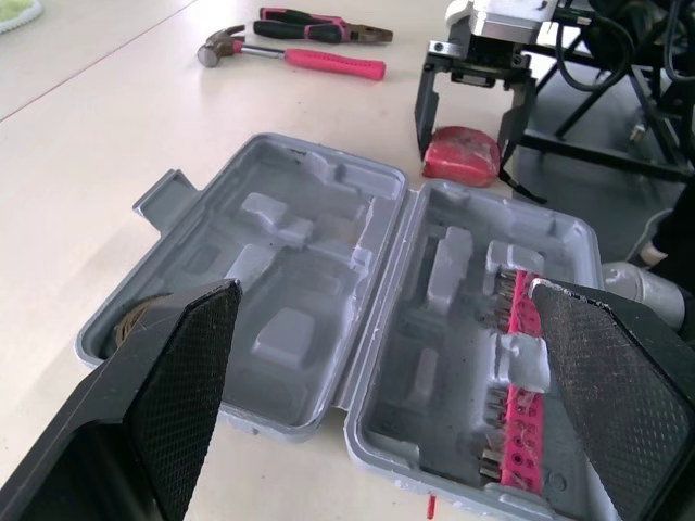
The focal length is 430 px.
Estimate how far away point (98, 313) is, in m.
0.204
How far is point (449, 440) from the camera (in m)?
0.197
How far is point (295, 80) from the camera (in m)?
0.418
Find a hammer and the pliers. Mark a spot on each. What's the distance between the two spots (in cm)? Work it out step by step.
Hammer: at (223, 43), depth ≈ 42.2 cm
Pliers: at (283, 24), depth ≈ 46.8 cm
Offset in the image plane ≈ 6.9 cm
Depth offset = 46.8 - 42.2 = 4.6 cm
Total distance = √(offset in the image plane² + depth offset²) = √(6.9² + 4.6²) = 8.3 cm
